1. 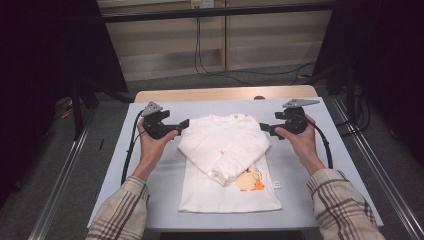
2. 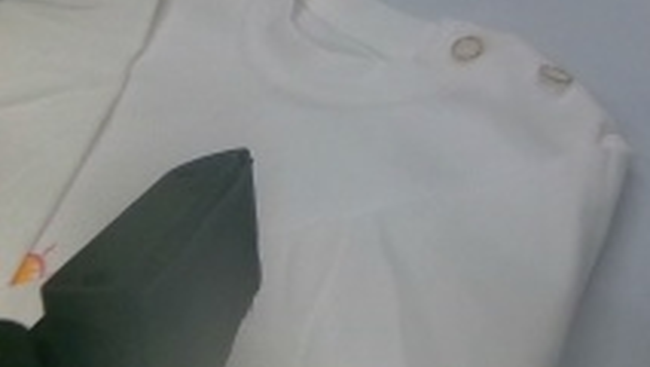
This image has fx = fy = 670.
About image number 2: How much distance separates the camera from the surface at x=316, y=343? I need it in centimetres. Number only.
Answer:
18.9
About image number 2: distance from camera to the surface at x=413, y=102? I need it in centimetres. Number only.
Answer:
23.4
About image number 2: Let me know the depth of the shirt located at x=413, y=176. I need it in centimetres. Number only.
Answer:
21.5
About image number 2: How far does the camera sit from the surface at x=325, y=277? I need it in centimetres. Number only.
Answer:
20.2
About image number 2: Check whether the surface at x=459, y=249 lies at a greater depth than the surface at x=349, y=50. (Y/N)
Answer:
N
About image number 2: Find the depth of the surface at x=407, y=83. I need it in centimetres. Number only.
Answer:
24.1
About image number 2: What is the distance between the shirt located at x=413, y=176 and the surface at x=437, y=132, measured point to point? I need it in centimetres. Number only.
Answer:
1.9
